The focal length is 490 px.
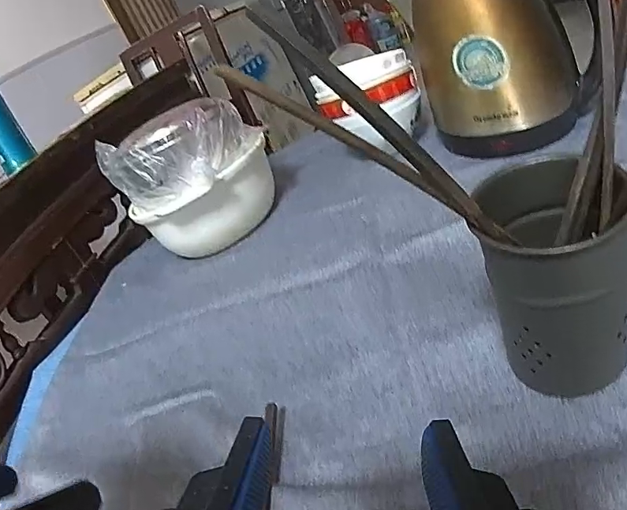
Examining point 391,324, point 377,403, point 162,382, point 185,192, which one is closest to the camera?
point 377,403

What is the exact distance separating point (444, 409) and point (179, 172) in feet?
1.17

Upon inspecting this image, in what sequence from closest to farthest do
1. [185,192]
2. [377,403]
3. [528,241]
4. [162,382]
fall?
[528,241], [377,403], [162,382], [185,192]

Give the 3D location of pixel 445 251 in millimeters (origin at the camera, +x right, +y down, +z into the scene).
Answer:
(101, -4, 365)

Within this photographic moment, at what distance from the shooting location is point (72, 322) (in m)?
0.60

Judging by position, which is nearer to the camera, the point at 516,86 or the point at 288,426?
the point at 288,426

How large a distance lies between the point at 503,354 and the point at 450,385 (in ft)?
0.12

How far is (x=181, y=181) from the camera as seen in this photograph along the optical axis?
0.48 m

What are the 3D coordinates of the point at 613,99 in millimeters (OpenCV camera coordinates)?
(135, -75, 183)

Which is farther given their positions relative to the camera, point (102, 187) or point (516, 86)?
point (102, 187)

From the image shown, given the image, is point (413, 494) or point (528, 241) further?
point (528, 241)

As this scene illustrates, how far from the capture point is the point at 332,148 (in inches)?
25.94

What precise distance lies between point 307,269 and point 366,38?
388.1 centimetres

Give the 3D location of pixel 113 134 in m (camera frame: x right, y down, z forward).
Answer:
(-0.327, -0.201, 0.730)

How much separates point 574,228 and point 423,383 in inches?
4.95

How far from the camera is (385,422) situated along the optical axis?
26.2 cm

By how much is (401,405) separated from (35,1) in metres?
2.36

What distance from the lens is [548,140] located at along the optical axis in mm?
426

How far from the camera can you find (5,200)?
52.6 centimetres

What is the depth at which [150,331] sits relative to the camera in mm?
468

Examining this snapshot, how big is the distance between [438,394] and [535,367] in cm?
6.2

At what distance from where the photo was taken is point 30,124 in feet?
5.49

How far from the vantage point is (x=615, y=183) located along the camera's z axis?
191 mm
